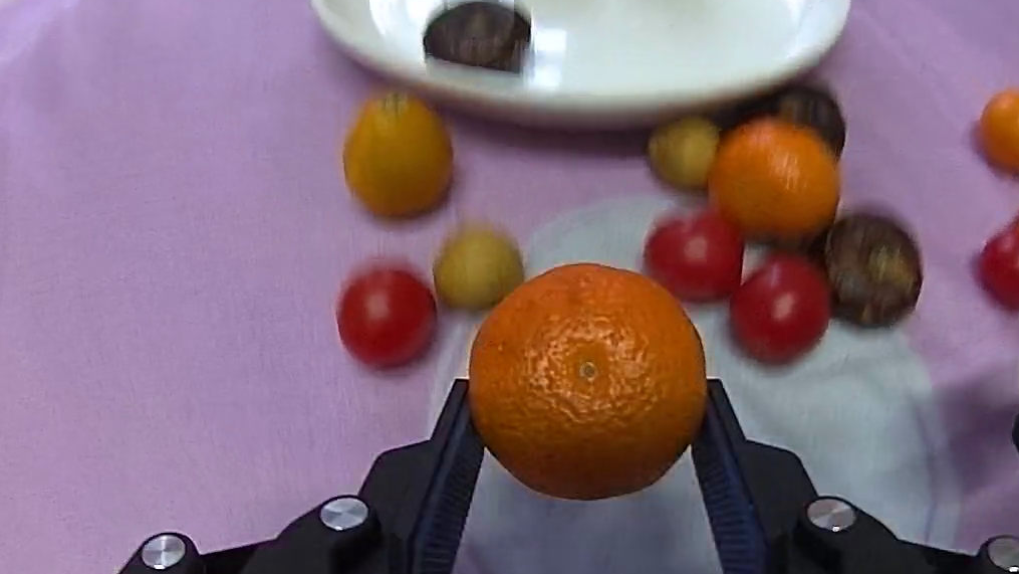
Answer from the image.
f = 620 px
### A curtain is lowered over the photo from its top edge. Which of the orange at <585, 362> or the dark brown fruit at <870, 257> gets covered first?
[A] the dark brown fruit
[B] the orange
[A] the dark brown fruit

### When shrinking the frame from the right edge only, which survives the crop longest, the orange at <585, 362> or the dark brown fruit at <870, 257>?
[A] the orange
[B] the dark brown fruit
[A] the orange

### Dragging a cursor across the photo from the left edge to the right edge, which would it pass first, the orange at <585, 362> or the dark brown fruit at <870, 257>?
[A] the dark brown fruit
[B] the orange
[B] the orange

